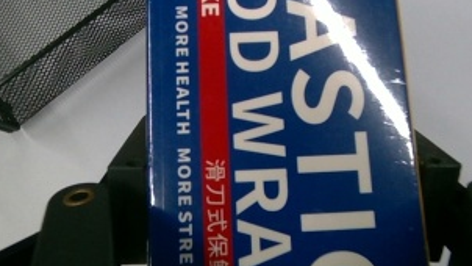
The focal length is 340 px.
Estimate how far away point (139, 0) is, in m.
0.246
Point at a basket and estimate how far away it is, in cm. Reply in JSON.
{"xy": [16, 19], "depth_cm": 29.6}
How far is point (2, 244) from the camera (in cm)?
23.8
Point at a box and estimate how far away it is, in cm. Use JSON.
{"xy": [282, 107], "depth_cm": 7.2}
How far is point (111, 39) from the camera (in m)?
0.260
